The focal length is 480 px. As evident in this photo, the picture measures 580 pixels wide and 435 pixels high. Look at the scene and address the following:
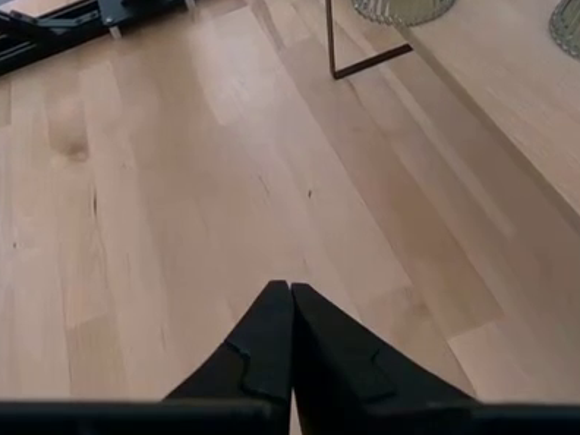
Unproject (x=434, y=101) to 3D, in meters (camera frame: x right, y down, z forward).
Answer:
(0.138, -0.111, 0.472)

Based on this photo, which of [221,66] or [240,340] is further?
[221,66]

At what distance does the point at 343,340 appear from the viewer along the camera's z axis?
0.249 feet

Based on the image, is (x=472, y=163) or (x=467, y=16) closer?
(x=467, y=16)

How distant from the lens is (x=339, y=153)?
17.91 inches

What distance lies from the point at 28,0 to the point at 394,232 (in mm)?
674

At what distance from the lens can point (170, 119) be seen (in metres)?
0.514

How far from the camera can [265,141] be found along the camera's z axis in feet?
1.563

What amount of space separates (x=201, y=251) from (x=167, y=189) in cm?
8.4

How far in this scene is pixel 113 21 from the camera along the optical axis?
23.42 inches

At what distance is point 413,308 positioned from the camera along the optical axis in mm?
363

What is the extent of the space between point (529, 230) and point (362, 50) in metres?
0.261

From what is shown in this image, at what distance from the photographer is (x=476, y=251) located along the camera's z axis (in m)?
0.381

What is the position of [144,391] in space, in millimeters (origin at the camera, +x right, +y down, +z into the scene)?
(-112, 134, 353)

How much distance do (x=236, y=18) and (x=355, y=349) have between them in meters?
0.593

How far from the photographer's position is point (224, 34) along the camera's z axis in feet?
1.904

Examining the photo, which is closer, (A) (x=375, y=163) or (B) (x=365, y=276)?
(B) (x=365, y=276)

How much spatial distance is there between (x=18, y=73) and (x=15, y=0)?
19.4 cm

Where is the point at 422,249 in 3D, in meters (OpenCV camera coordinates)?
(0.105, 0.026, 0.388)

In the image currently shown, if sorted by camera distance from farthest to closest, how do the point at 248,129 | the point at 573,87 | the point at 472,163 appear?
the point at 248,129, the point at 472,163, the point at 573,87

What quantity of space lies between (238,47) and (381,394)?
556mm

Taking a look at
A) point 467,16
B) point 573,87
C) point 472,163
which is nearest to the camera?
point 573,87

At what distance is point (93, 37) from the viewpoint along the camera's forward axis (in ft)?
2.032
